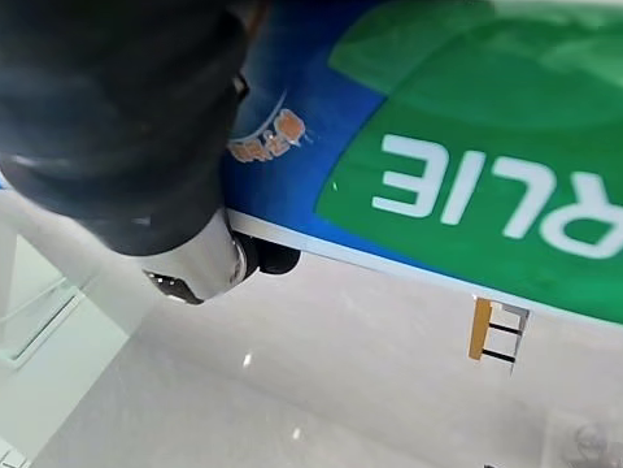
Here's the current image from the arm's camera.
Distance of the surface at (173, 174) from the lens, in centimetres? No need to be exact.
Close to 7 centimetres.
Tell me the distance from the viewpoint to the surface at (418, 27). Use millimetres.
Somewhere near 80 millimetres.
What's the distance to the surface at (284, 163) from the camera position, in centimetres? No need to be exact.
It's 9 centimetres away.
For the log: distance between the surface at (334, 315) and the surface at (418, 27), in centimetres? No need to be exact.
About 85 centimetres, straight-line.
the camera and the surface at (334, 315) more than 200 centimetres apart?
No
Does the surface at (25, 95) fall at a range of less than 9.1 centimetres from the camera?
Yes
